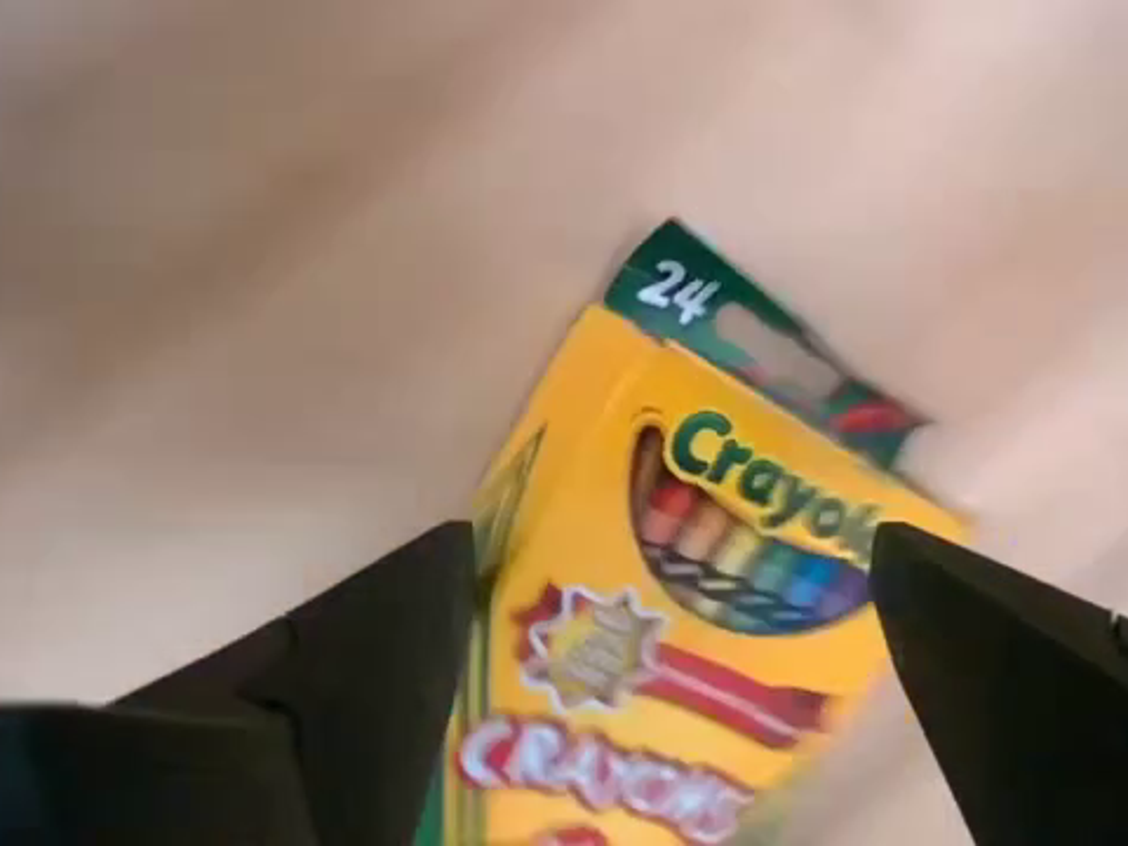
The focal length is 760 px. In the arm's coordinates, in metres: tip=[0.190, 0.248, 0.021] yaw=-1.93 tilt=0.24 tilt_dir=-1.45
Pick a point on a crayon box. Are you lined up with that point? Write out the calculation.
Crayon box: at (689, 489)
Spot straight below the gripper: (649, 520)
Offset right in the picture: about 0.008 m
Offset up in the picture: about 0.005 m
Picture right, in the arm's axes = (cos(yaw), sin(yaw)) = (cos(-1.93), sin(-1.93)) = (-0.352, -0.936)
Picture up, in the arm's axes = (-sin(yaw), cos(yaw)) = (0.936, -0.352)
Move = offset right * picture right + offset up * picture up = 0.008 * (-0.352, -0.936) + 0.005 * (0.936, -0.352) = (0.002, -0.009) m
Goal = tip + move = (0.190, 0.248) + (0.002, -0.009) = (0.192, 0.239) m
Length of the move = sqrt(0.002^2 + (-0.009)^2) = 0.009 m
Lined up (within 0.02 m)? 0.009 < 0.02, so yes
